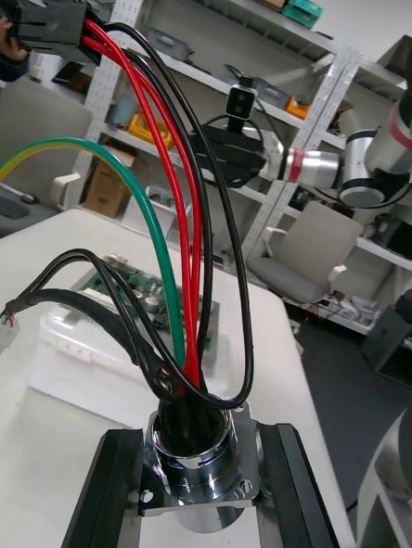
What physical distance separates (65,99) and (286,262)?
5.639 ft

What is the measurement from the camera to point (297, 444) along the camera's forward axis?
3.96 inches

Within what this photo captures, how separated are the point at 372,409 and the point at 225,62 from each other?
2772mm

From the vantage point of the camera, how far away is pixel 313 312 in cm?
310.6

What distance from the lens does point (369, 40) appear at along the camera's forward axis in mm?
2623

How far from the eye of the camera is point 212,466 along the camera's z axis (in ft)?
0.318

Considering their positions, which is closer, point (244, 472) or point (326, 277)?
point (244, 472)

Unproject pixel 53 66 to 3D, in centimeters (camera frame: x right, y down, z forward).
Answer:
(-107.0, -146.1, 253.0)

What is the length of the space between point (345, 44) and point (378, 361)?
231.5 cm

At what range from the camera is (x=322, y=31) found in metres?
2.613

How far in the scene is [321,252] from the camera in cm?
250.8

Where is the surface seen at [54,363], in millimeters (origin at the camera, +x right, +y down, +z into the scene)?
(-189, 111, 453)

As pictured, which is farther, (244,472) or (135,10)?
(135,10)

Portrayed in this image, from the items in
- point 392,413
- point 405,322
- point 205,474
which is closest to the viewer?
point 205,474

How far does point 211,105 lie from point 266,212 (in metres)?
1.101

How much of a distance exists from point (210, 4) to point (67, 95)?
1.239 m

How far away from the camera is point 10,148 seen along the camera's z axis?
1.689 m

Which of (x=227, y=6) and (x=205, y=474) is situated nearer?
(x=205, y=474)

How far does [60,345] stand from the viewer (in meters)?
0.435

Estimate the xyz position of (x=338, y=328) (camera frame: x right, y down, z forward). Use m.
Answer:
(1.212, 0.503, 3.326)

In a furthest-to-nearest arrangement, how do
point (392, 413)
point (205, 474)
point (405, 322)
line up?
1. point (405, 322)
2. point (392, 413)
3. point (205, 474)

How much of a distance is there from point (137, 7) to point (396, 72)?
1.804 metres

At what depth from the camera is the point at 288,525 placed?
0.076 m
